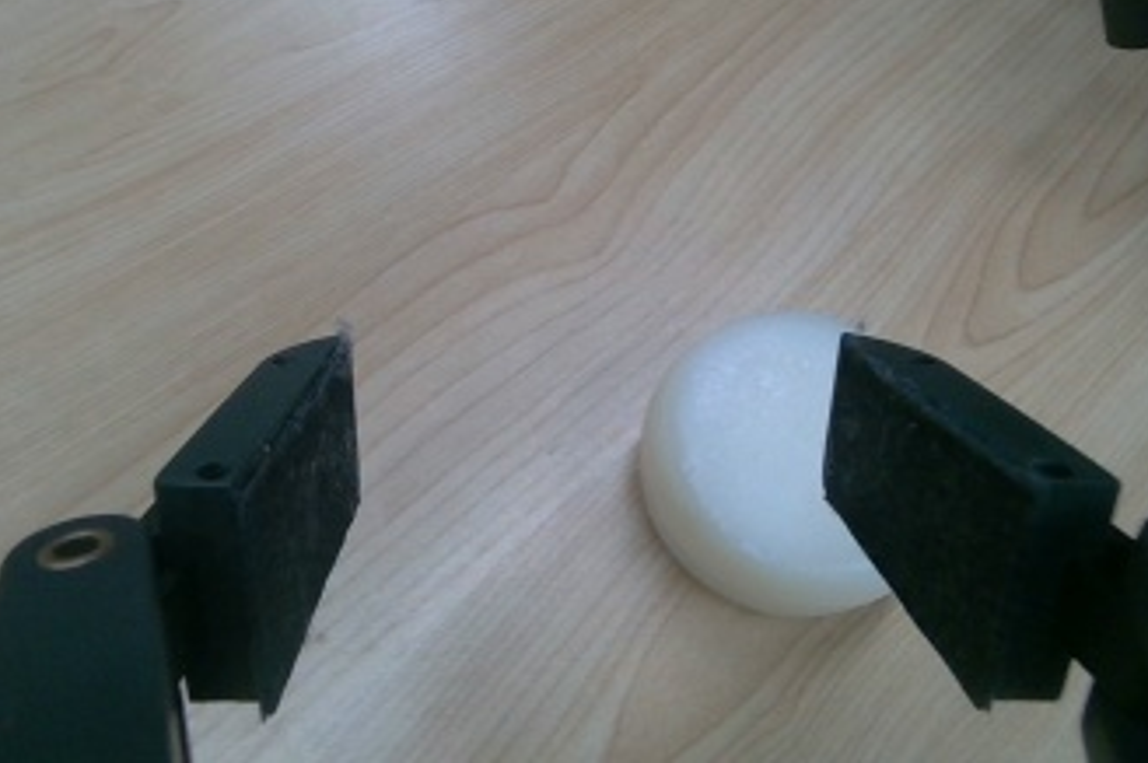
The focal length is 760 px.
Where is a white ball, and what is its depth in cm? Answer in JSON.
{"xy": [754, 533], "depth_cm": 14.9}
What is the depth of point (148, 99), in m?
0.253
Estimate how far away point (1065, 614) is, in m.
0.069
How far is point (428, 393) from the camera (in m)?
0.201
